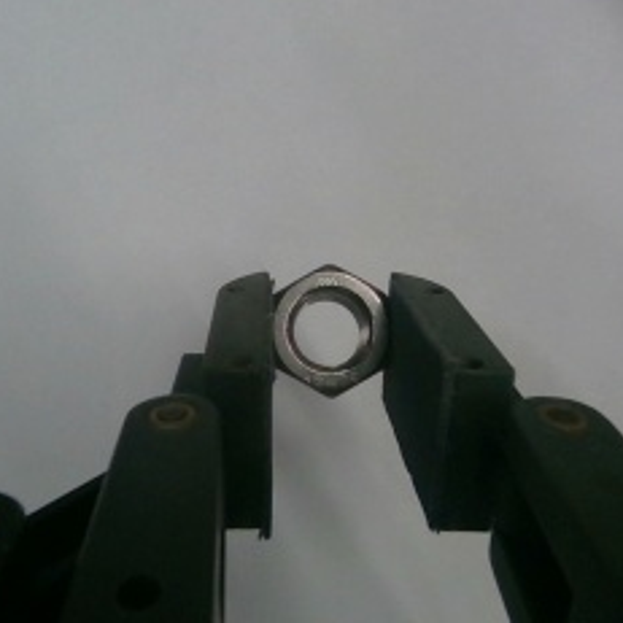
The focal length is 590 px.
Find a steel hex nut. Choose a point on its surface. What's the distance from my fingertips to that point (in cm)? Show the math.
Where the fingertips would meet: pixel (322, 332), depth ≈ 11.2 cm
Steel hex nut: pixel (330, 284), depth ≈ 10.0 cm
Forward = object depth - fingertip depth = 10.0 - 11.2 = -1.2 cm
Right of the fingertips ≈ 0.0 cm
Down from the fingertips ≈ -0.9 cm
Straight-line distance = √(forward² + right² + down²) = √((-1.2)² + 0.0² + (-0.9)²) = 1.5 cm
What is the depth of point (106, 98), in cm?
16.0
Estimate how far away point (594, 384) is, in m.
0.143
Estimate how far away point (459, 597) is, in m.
0.132
